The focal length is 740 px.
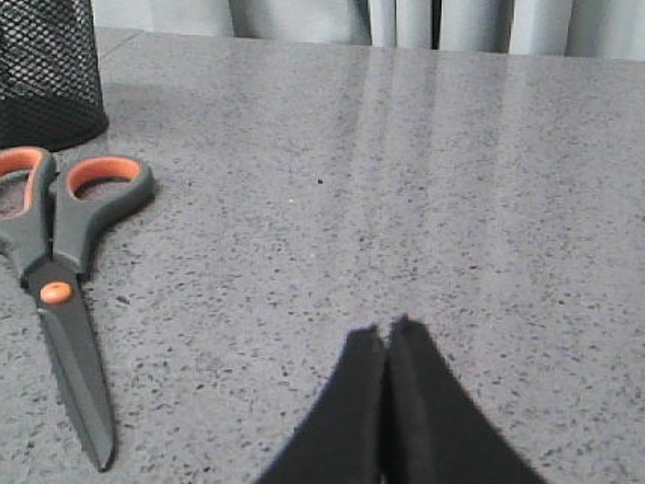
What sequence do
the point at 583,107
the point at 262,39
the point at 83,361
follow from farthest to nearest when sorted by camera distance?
1. the point at 262,39
2. the point at 583,107
3. the point at 83,361

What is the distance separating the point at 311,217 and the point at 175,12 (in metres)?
0.344

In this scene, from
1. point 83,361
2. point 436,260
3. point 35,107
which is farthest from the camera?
point 35,107

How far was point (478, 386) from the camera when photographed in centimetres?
23.7

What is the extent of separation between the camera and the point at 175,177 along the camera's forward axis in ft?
1.211

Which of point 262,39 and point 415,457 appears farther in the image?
point 262,39

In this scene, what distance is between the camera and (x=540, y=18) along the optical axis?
1.894 ft

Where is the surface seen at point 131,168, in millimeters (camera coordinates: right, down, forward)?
(-90, -35, 358)

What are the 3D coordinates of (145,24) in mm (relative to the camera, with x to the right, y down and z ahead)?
(-146, -180, 617)

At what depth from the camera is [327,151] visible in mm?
398

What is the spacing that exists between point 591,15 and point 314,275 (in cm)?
42.8

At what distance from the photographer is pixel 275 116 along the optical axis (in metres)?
0.444

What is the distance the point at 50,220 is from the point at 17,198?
4.3 cm

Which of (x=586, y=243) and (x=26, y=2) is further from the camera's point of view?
(x=26, y=2)

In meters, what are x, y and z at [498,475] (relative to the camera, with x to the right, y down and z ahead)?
(0.017, 0.023, 0.074)

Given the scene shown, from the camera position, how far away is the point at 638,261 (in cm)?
30.0

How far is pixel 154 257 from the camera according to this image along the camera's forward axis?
0.305 metres

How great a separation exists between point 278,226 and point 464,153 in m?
0.127

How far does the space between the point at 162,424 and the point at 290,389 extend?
3.9cm

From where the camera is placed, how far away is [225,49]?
1.840ft

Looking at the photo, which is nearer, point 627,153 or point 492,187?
point 492,187

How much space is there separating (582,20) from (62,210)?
0.460 meters

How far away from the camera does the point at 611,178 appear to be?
37.0cm
